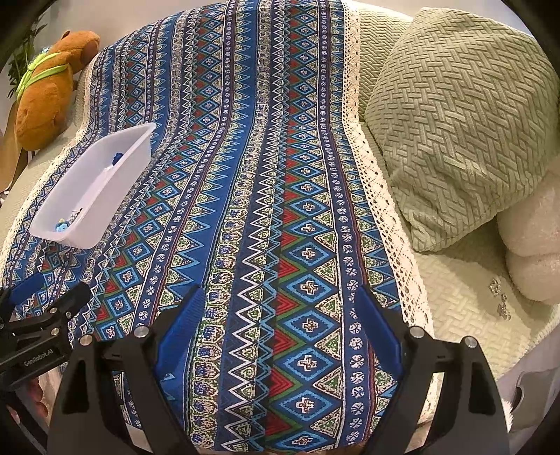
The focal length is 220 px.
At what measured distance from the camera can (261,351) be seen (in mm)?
162

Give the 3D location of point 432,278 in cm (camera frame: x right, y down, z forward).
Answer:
(17.0, 5.0, 18.9)

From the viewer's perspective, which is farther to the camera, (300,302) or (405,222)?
(405,222)

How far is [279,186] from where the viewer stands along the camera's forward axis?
0.29 metres

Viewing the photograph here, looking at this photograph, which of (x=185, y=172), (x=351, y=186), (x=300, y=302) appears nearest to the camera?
(x=300, y=302)

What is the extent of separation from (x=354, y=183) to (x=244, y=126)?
264 millimetres

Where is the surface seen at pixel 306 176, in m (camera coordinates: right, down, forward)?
(0.041, -0.081, 0.302)

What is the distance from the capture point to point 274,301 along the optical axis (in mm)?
190

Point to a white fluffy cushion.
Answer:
[532,245]

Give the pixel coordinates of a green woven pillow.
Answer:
[455, 116]

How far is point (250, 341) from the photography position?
0.17m

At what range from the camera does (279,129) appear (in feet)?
1.29

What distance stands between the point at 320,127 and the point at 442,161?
0.28 meters

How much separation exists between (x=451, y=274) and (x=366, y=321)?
18.7cm

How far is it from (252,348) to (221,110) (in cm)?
45.3

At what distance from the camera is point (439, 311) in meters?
0.17

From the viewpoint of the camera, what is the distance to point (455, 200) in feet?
0.56

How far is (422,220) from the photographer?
0.21 m

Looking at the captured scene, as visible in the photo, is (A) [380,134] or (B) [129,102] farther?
(B) [129,102]
